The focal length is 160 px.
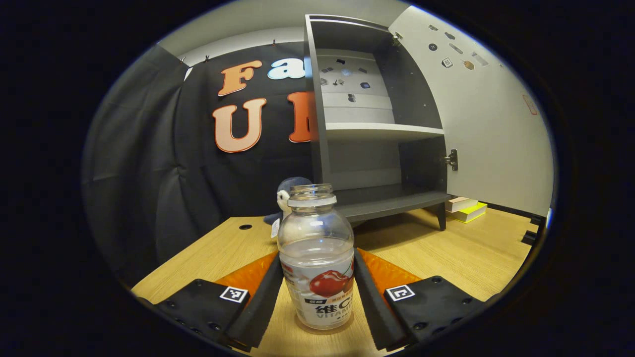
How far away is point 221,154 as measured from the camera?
0.727 meters

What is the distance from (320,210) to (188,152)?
0.929 meters

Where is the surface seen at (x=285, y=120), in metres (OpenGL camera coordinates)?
(-0.152, 0.331, -0.722)

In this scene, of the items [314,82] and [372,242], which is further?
[372,242]

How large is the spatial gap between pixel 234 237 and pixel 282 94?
798mm

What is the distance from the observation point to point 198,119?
0.681 metres

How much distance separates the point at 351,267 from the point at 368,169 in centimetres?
49.9

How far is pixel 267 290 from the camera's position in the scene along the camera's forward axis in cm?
7.7

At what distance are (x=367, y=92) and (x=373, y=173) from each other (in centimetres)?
40.1

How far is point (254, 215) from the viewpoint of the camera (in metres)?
0.770

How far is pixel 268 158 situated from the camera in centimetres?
73.4

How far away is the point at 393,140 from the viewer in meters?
0.485

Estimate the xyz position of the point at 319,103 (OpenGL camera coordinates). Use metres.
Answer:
(0.008, 0.171, -0.281)

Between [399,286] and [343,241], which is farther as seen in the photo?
[343,241]

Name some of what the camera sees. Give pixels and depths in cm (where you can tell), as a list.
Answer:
- white book [461, 205]
- small penguin toy [285, 196]
- grey cabinet [372, 124]: 29.1 cm
- wooden table [461, 258]

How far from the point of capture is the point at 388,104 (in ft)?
1.855

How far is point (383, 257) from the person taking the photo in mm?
311

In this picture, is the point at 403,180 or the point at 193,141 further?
the point at 193,141
